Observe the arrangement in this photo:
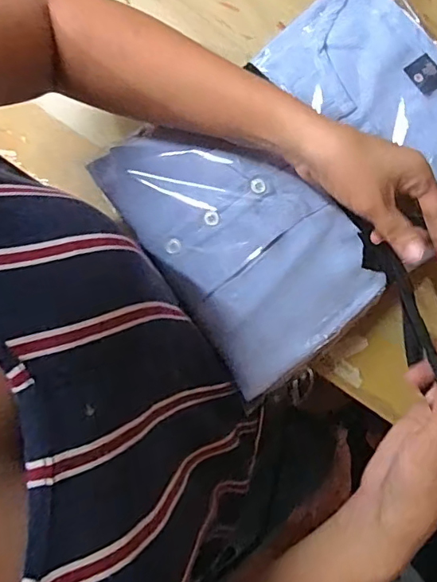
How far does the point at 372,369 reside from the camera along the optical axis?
0.406m

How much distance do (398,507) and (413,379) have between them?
6.9cm

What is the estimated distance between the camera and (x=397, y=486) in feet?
1.029

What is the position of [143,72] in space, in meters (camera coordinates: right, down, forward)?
(-0.045, -0.137, 0.306)

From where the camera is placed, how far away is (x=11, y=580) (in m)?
0.208

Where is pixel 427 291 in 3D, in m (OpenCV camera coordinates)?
(0.166, -0.002, 0.384)

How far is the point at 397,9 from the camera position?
32.8 cm

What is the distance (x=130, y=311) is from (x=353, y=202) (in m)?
0.141

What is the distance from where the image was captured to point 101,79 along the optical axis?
12.58 inches

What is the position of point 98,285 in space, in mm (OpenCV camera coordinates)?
(-48, -7, 239)

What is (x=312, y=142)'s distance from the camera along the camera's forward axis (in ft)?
0.948

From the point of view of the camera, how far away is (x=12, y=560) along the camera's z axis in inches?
8.20

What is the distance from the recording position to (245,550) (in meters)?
0.412

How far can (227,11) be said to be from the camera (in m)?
0.403

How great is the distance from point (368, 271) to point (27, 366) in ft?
0.742
